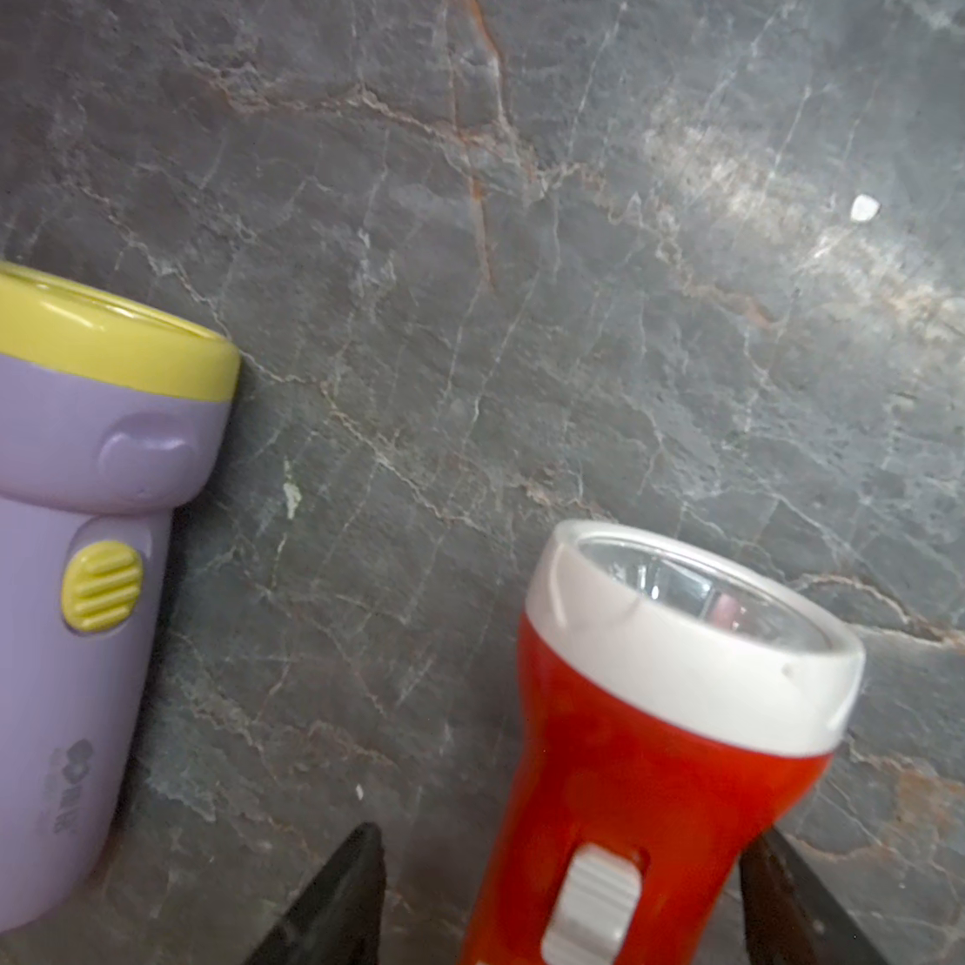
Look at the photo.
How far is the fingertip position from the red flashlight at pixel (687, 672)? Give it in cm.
4.7

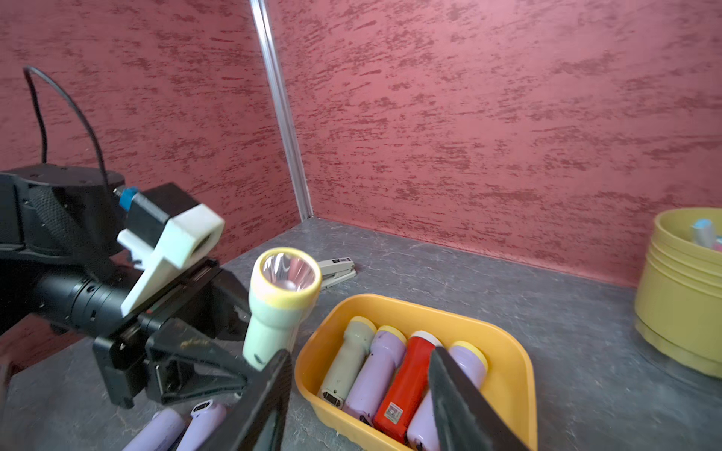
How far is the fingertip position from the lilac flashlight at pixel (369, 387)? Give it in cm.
23.1

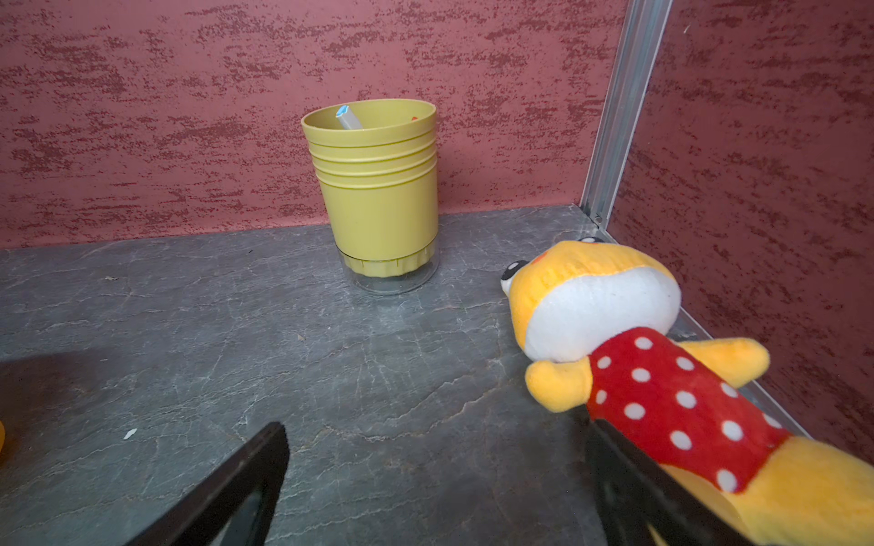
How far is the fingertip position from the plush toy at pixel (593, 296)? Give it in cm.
14.5

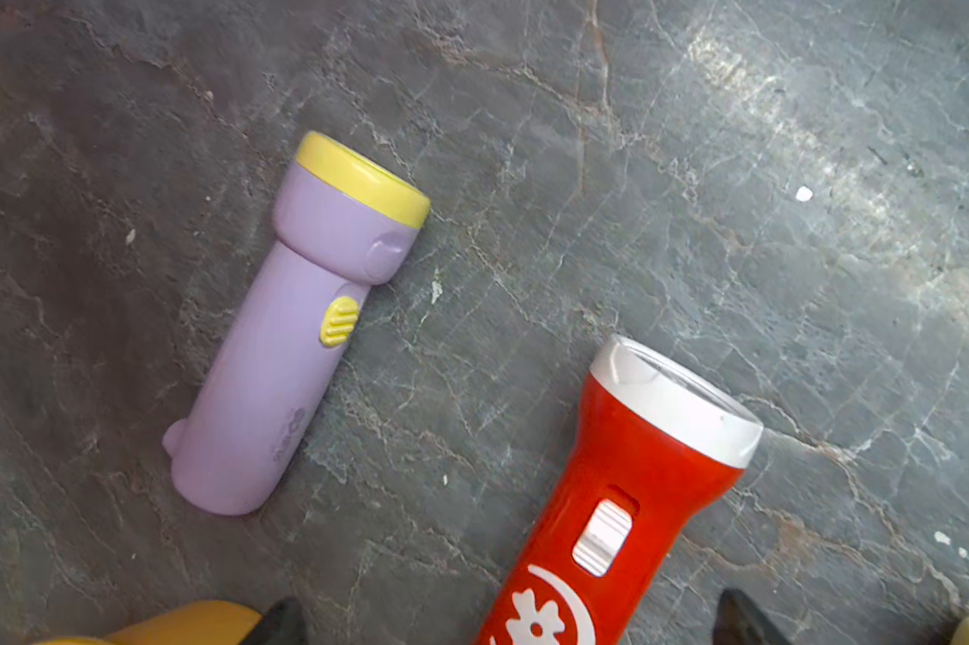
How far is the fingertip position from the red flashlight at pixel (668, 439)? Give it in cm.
6.4

